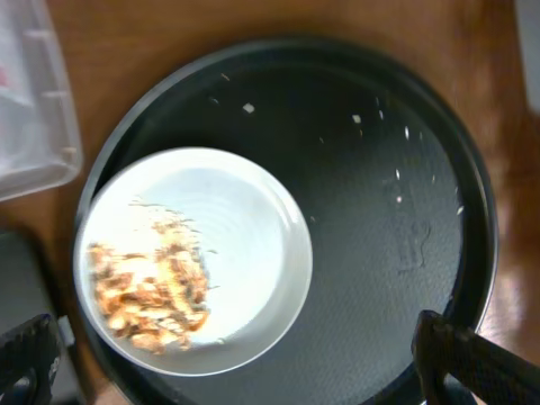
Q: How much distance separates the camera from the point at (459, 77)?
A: 0.346 meters
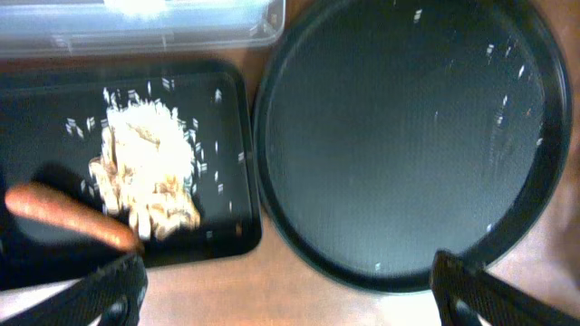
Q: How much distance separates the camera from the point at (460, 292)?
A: 0.079 meters
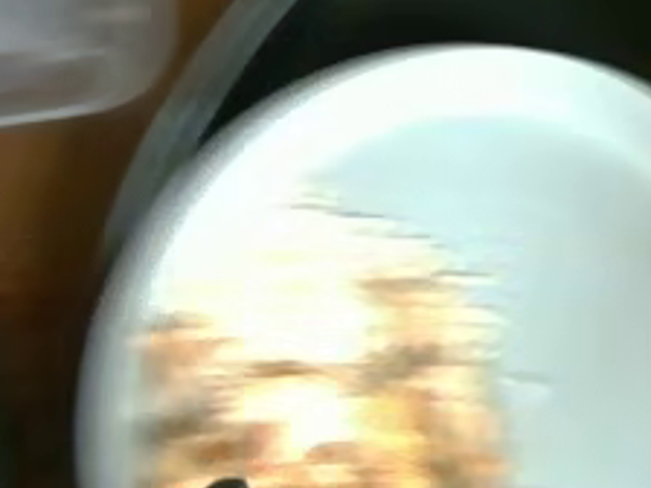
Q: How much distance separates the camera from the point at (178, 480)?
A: 0.239 meters
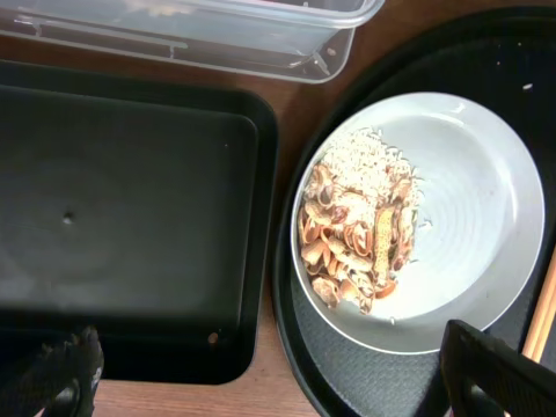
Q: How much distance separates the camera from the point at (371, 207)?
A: 0.267 meters
